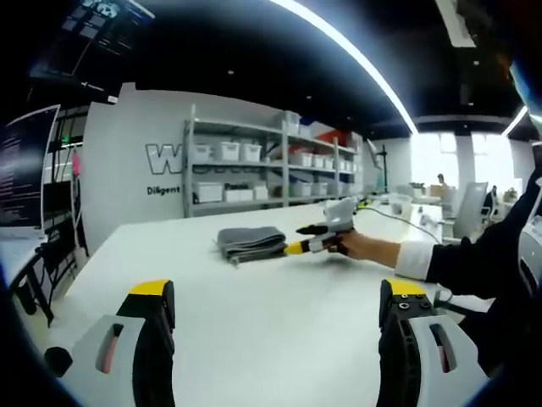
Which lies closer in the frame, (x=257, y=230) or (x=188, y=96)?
(x=257, y=230)

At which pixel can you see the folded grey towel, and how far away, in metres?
(250, 241), 0.458 metres

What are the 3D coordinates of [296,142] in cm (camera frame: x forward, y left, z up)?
(338.6, -44.3, 119.0)

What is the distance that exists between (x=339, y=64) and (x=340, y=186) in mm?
2773

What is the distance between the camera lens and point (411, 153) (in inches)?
169.25

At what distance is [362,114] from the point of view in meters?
3.73

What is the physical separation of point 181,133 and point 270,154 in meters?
1.70

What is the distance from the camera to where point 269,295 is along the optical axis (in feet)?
0.98

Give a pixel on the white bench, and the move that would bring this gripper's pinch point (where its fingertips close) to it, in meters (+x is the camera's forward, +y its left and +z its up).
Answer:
(254, 314), offset (0.120, 0.029, -0.126)

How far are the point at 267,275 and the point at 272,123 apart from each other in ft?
11.22

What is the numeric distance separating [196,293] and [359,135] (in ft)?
19.22

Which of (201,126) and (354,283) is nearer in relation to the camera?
(354,283)

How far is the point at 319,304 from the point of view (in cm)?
26.3

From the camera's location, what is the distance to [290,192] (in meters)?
3.57

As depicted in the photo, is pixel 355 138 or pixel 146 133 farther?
pixel 355 138

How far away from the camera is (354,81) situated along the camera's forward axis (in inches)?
97.67

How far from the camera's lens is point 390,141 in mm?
4789

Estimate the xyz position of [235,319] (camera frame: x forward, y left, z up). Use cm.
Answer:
(23.0, 5.9, -17.9)

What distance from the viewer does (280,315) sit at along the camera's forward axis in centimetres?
24.3
